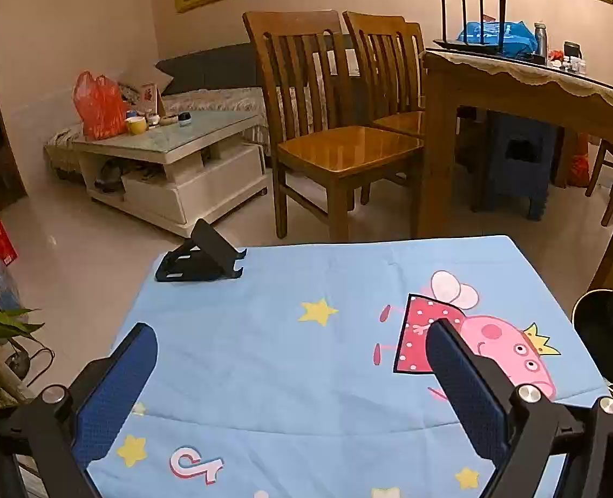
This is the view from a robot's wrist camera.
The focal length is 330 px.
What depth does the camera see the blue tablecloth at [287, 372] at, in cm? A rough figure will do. 36
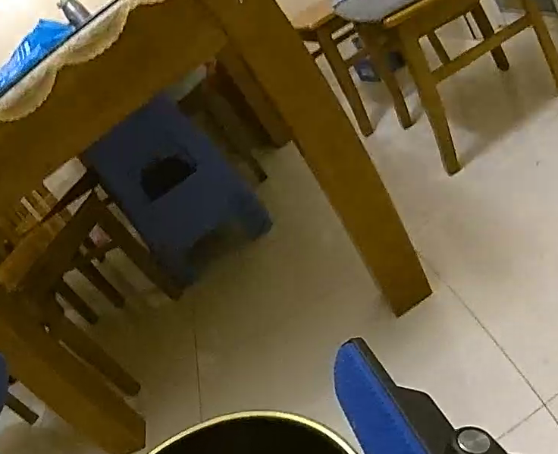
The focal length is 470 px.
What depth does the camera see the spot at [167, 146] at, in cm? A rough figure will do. 134
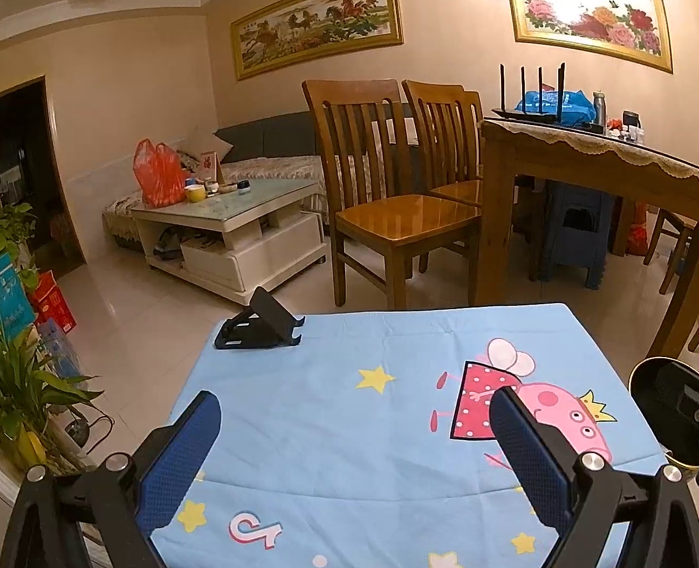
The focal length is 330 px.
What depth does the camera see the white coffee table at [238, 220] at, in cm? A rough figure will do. 131
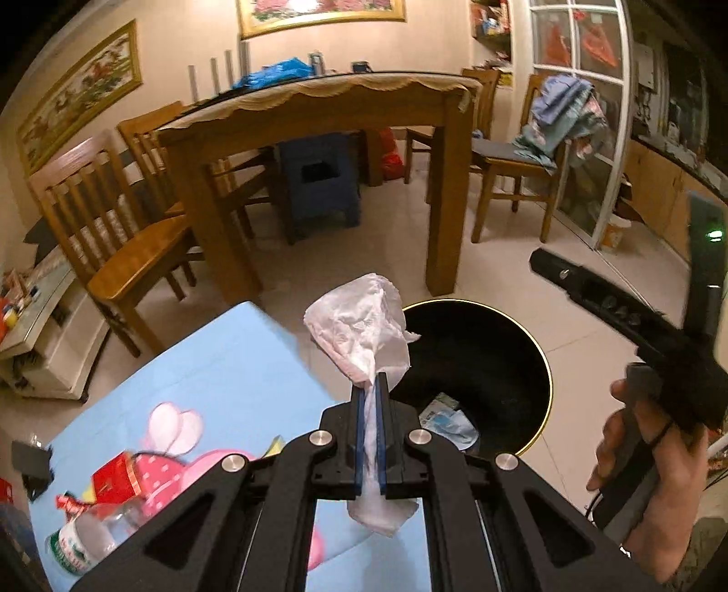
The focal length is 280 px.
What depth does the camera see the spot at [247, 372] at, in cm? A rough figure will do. 29
